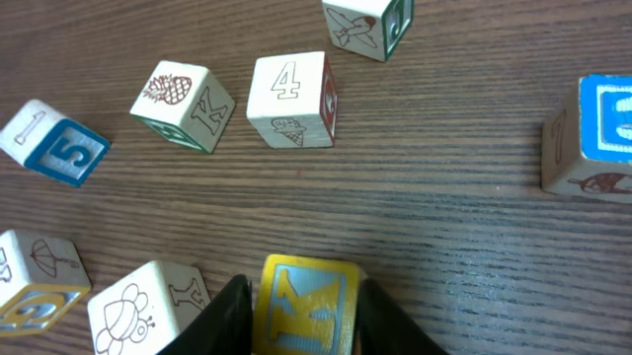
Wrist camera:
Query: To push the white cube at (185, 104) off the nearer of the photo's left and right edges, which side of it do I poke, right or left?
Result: Right
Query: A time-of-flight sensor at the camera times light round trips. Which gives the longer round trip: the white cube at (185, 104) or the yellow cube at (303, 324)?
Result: The white cube
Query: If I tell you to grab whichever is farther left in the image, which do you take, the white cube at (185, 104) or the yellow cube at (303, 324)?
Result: The white cube
